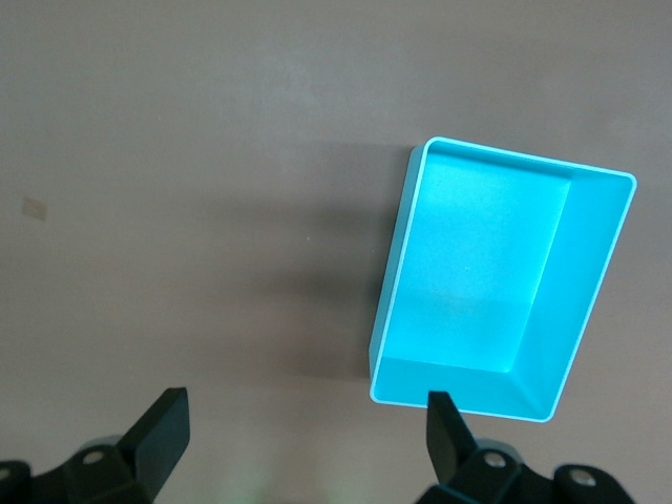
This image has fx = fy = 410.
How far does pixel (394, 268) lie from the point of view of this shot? 481 mm
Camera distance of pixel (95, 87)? 485 mm
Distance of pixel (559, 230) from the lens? 547 mm
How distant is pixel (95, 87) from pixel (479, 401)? 619 mm
